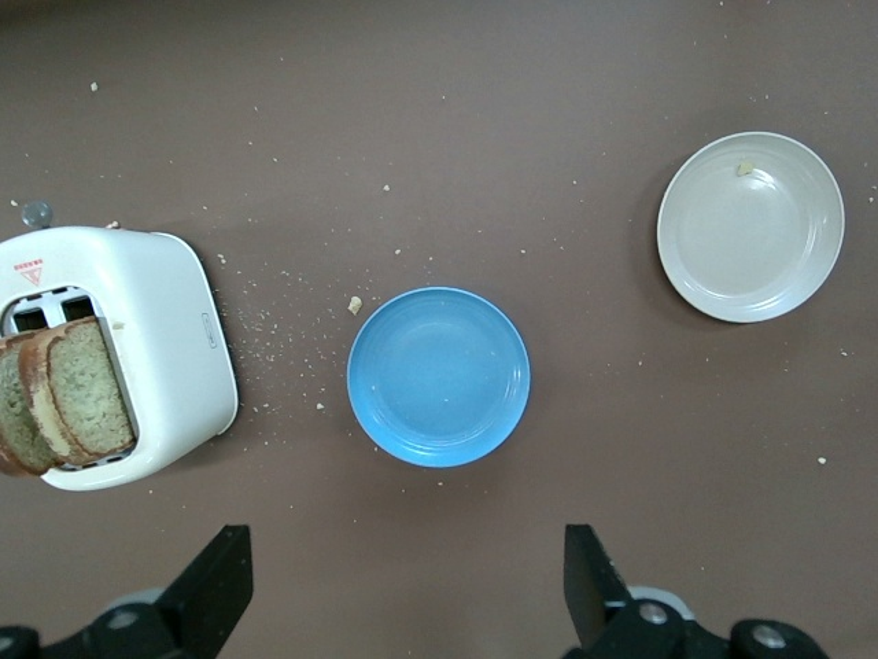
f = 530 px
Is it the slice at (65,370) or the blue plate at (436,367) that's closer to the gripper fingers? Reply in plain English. The slice is nearest.
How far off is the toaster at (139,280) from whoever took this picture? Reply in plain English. The toaster at (139,280) sits about 17.7in away.
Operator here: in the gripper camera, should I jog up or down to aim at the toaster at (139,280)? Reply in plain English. It's up.
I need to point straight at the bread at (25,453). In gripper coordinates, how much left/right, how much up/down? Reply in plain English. Move the gripper 11.8in to the left and 1.8in down.
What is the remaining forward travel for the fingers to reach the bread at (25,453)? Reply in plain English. Looks like 8.7in.
